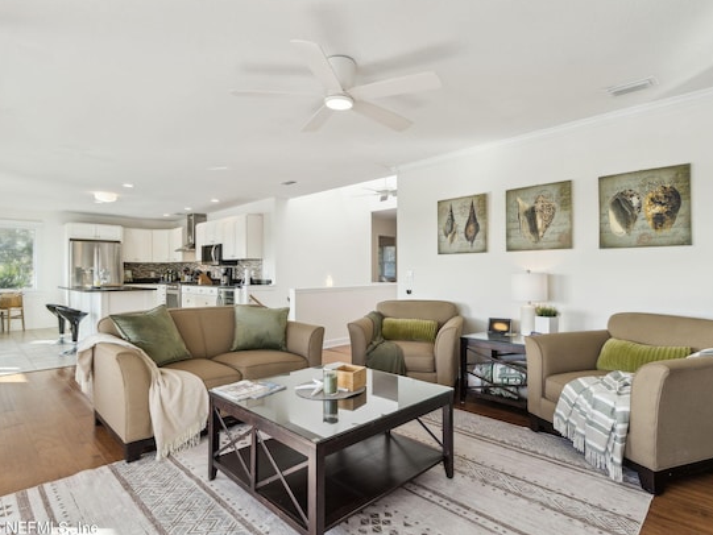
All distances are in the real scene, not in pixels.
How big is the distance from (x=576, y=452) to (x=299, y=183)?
4.78m

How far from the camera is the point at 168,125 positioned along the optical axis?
3.72m

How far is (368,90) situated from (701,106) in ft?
8.47

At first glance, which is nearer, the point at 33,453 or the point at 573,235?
the point at 33,453

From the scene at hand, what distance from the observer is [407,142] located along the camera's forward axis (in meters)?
4.15

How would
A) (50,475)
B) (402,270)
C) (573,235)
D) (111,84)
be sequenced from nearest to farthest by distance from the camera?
(50,475) → (111,84) → (573,235) → (402,270)

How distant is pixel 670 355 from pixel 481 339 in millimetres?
1358

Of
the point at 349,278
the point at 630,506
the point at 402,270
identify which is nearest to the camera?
the point at 630,506

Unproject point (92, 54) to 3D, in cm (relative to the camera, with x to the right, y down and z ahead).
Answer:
(-156, -126, 251)

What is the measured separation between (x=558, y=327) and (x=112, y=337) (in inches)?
140

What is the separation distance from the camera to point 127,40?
2.35 metres

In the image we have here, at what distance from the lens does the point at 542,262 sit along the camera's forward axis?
3828 mm

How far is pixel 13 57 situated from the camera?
8.39 feet

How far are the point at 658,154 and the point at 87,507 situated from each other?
14.5 feet

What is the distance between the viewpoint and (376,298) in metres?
7.11

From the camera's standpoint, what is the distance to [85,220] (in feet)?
30.4

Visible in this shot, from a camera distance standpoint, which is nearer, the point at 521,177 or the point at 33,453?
the point at 33,453

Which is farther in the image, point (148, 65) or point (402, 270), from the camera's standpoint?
point (402, 270)

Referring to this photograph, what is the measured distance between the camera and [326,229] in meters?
7.63

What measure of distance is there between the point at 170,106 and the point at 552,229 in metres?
3.44

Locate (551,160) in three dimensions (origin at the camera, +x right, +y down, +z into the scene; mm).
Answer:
(1837, -1006, 3765)

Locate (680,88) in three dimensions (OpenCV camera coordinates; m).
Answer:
(2.35, -1.29, 2.86)

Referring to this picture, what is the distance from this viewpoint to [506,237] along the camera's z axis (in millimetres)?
4083
